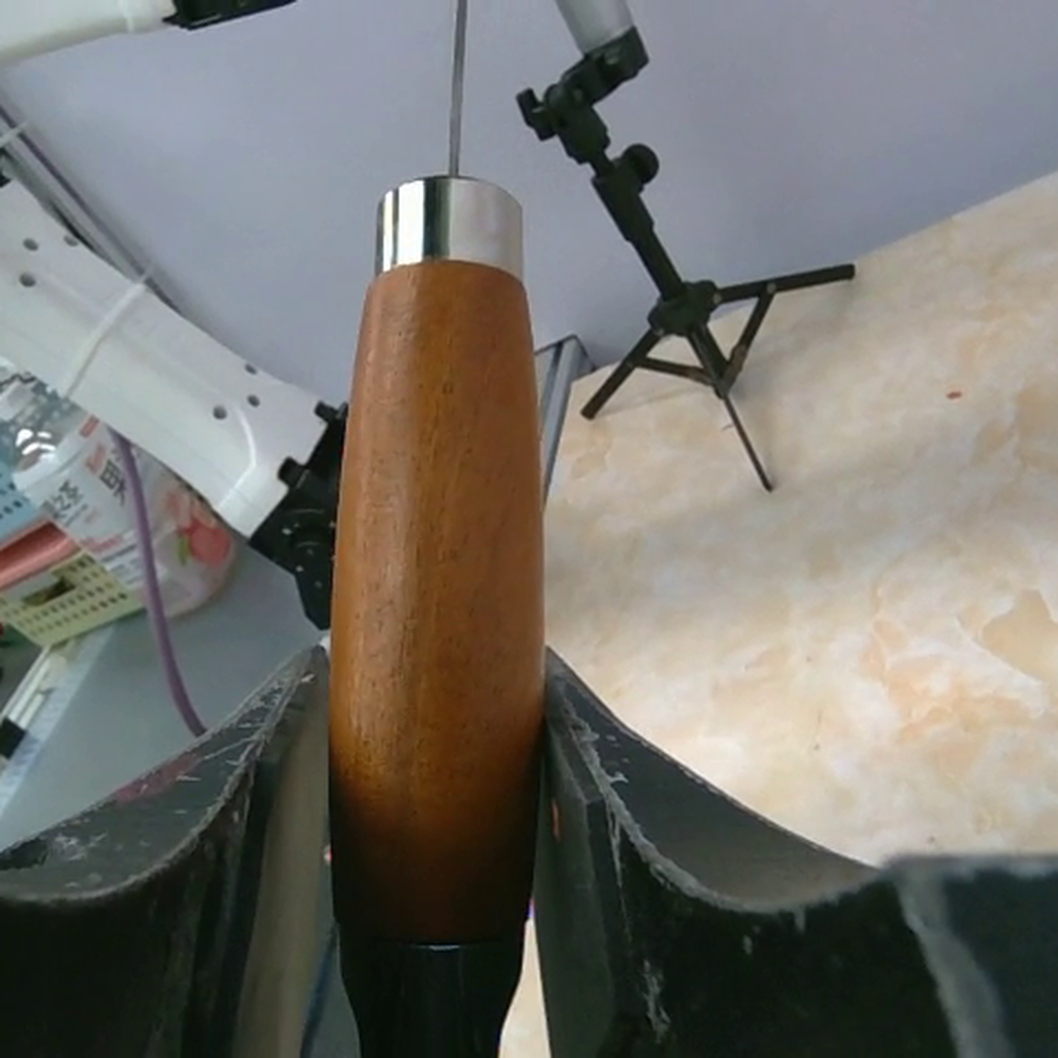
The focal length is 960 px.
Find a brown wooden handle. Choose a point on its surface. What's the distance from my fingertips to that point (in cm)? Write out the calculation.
Where the fingertips would meet: pixel (427, 667), depth ≈ 14.9 cm
Brown wooden handle: pixel (435, 651), depth ≈ 11.0 cm
Forward = object depth - fingertip depth = 11.0 - 14.9 = -3.9 cm
Right of the fingertips ≈ 0.2 cm
Down from the fingertips ≈ -0.7 cm
Total distance = √(forward² + right² + down²) = √((-3.9)² + 0.2² + (-0.7)²) = 4.0 cm
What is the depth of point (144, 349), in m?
0.440
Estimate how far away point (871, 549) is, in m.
0.424
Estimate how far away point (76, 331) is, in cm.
43.0
